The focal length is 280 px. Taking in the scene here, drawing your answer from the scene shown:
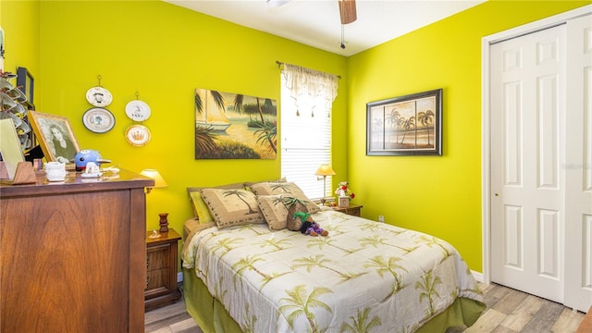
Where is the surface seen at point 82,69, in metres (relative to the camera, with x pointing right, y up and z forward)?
(-1.88, 0.85, 2.50)

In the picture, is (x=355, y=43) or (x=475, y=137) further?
(x=355, y=43)

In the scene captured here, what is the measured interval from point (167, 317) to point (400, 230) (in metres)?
2.06

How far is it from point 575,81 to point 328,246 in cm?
248

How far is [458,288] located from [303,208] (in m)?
1.31

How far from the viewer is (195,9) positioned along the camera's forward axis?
9.87 ft

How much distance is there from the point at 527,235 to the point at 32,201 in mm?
3516

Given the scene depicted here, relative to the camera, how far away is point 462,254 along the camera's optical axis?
3123 millimetres

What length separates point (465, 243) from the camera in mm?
3098

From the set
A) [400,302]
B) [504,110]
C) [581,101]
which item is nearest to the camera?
[400,302]

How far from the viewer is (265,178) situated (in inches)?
141

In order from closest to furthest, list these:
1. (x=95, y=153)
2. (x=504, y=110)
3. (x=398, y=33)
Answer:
(x=95, y=153), (x=504, y=110), (x=398, y=33)

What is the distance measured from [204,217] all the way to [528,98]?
3.23 m

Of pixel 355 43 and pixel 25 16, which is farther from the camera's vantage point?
pixel 355 43

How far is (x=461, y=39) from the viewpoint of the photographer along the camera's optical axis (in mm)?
3068

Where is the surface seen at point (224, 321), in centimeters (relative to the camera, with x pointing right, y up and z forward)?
(-47, -103, 188)

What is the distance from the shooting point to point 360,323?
142 centimetres

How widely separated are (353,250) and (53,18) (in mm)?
3063

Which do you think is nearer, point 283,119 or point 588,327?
point 588,327

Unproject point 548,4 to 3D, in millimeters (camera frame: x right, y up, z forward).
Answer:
(2223, 1427, 2490)

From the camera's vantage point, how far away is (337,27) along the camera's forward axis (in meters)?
3.40

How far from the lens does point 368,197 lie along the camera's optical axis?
4113 millimetres

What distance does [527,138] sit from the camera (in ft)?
8.76
